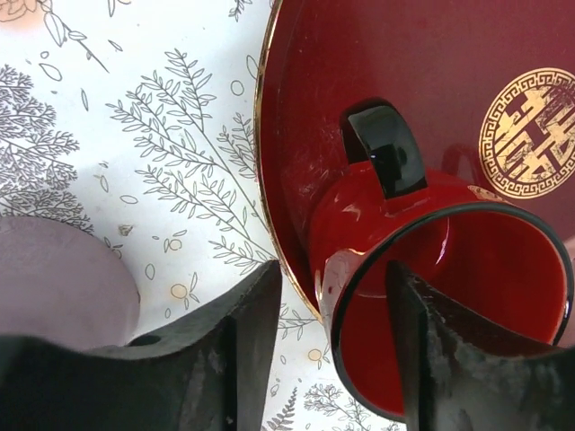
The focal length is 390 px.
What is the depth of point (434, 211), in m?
0.115
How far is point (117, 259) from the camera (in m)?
0.187
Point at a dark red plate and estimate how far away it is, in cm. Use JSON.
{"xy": [546, 92], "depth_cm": 20.2}
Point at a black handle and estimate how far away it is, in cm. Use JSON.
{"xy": [377, 134], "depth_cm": 11.7}
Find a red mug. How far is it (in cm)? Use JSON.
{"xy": [399, 211], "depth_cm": 12.2}
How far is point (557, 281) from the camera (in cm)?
13.4
